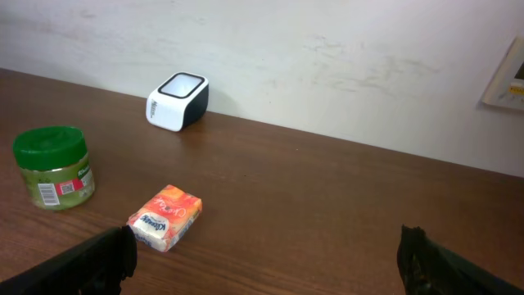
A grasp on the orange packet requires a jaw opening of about 7.5 centimeters.
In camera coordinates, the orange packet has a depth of 29.2 centimeters.
